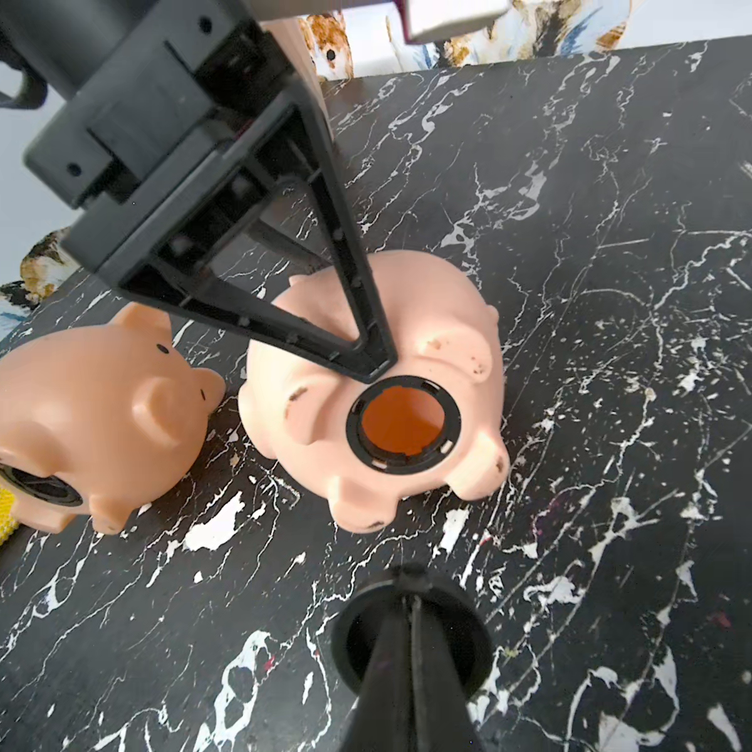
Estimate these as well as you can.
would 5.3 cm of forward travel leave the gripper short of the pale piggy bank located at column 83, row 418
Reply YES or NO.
YES

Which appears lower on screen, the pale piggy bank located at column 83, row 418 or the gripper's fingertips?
the gripper's fingertips

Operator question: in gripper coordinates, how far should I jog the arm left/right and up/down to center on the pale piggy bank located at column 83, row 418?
16.6 cm left and 2.1 cm down

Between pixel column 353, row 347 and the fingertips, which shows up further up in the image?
pixel column 353, row 347

